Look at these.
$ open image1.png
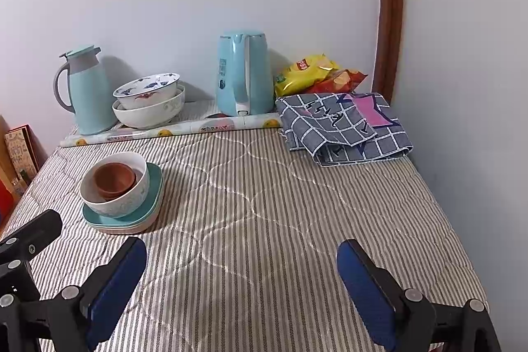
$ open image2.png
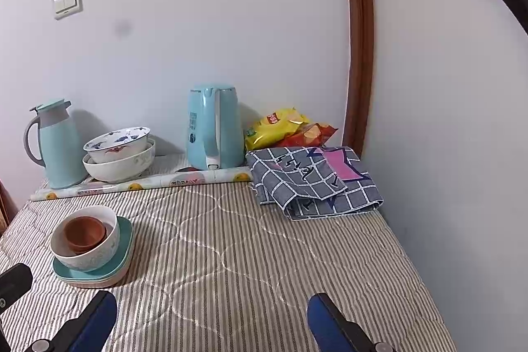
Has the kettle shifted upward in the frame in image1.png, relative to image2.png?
Yes.
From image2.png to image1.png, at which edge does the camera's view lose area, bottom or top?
Top.
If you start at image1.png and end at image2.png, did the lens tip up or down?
Up.
